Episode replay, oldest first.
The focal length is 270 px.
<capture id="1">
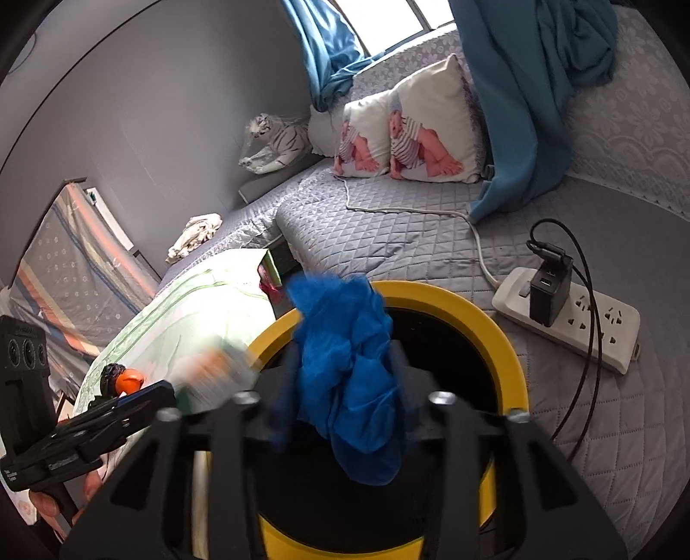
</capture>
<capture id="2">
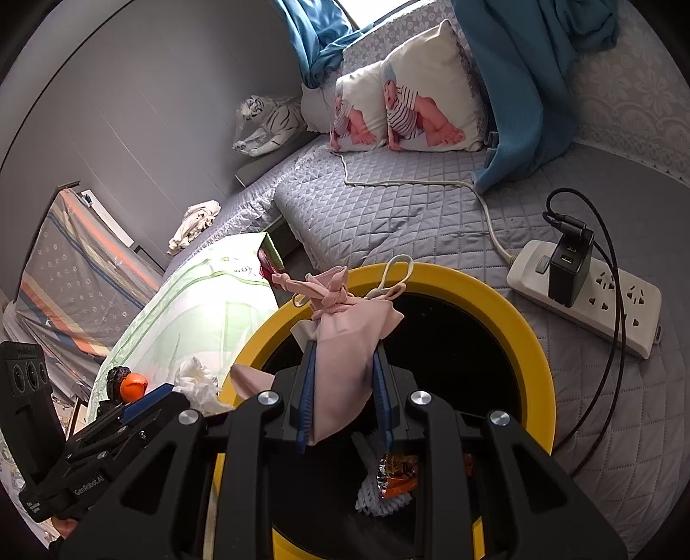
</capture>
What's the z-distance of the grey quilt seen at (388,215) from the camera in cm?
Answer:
52.0 centimetres
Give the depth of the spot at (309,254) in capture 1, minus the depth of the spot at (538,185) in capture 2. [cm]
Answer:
35.2 centimetres
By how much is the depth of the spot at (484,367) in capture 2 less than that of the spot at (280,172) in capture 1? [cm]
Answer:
171.4 centimetres
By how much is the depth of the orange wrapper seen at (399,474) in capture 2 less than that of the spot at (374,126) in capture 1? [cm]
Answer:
67.9 centimetres
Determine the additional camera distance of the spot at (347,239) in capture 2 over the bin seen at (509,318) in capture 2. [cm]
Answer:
38.1 centimetres
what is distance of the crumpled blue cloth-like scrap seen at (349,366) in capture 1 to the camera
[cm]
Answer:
10.4 centimetres
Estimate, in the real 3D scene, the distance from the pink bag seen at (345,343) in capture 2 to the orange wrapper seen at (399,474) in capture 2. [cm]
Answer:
24.6 centimetres
